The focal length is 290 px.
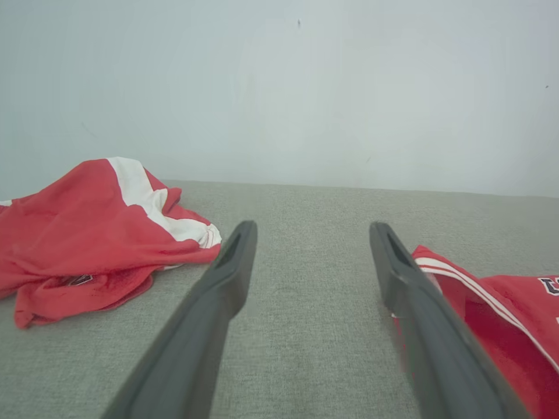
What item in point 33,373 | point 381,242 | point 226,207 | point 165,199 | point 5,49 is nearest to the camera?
point 381,242

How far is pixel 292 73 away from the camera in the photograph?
0.557 m

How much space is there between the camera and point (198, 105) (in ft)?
1.900

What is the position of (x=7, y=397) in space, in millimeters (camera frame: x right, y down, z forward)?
(-175, 121, 177)

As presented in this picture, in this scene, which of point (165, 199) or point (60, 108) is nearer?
point (165, 199)

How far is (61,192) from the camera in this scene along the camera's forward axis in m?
0.330

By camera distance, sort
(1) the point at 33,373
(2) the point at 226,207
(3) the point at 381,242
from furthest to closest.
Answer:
(2) the point at 226,207 > (1) the point at 33,373 > (3) the point at 381,242

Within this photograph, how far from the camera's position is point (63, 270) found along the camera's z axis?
23.3cm

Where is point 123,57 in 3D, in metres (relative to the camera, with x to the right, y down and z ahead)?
(-0.284, -0.278, 0.539)

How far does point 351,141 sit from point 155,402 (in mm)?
628

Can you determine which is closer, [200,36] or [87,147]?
[200,36]

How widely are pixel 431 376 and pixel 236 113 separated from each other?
0.592 metres

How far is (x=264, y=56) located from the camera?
1.783 feet

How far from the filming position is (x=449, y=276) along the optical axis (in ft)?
0.619

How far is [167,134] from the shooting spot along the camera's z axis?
60.2cm

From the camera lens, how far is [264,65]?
0.550 metres

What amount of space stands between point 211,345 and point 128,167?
1.210 ft

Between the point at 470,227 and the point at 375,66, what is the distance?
0.376 metres

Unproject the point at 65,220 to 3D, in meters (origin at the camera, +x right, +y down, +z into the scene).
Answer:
(-0.212, 0.011, 0.291)

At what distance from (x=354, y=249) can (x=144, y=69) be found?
0.515m

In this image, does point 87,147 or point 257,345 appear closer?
point 257,345

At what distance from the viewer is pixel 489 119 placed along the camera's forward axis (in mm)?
607

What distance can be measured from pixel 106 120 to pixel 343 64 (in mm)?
483
